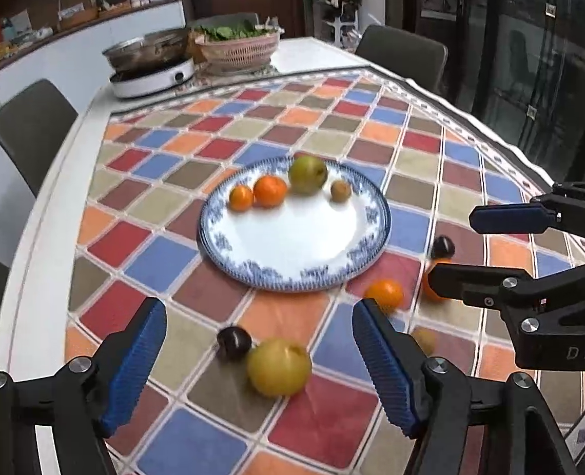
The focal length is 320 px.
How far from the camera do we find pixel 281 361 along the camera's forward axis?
209mm

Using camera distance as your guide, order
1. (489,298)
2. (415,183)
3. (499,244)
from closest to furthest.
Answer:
(489,298)
(499,244)
(415,183)

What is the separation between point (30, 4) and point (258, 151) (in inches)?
88.12

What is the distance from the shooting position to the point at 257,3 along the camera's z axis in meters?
1.924

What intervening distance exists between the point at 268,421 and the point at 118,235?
289 millimetres

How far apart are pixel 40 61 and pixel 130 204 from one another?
5.377 feet

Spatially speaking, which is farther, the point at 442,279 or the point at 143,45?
the point at 143,45

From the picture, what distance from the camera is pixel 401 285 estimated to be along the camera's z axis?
30.2 centimetres

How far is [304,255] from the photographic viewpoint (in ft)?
1.079

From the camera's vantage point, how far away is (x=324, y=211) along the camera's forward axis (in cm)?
37.6

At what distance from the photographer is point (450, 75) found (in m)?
1.530

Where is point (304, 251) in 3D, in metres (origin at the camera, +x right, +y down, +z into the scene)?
(0.013, 0.014, 0.333)

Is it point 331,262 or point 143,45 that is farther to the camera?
point 143,45

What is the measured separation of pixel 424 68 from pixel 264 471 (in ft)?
3.019

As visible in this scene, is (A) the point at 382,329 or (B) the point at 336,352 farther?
(B) the point at 336,352

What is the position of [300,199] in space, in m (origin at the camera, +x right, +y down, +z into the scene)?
(0.010, -0.047, 0.392)

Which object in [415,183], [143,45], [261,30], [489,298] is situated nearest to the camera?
[489,298]

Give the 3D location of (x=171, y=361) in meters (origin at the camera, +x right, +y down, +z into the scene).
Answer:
(-0.105, 0.111, 0.250)

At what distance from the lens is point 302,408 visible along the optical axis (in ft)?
0.734

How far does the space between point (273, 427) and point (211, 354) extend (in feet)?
0.276

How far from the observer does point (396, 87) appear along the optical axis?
68.9 centimetres

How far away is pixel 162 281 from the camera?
31.1cm

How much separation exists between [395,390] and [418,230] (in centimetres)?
30.4
